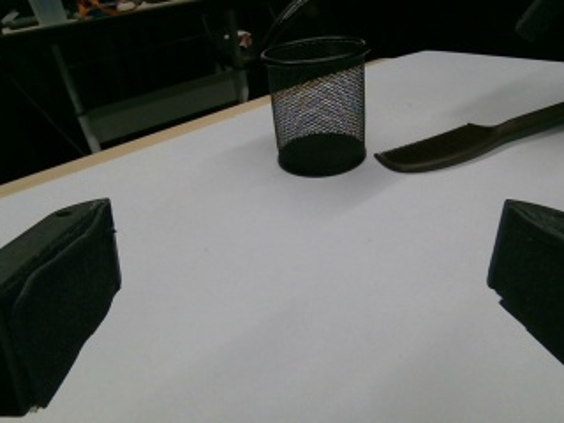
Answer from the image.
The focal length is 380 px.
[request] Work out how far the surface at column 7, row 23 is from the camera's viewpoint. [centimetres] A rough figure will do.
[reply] Somewhere near 128 centimetres.
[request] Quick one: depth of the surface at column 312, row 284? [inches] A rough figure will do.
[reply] Around 9 inches.
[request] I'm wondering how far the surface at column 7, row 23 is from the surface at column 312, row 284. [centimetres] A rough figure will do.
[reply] 157 centimetres or so.
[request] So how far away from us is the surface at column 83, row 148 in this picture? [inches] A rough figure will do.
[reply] I'd estimate 69 inches.
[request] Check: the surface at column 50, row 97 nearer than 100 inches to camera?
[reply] Yes.
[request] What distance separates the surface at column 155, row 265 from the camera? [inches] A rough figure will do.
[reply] 10 inches, roughly.
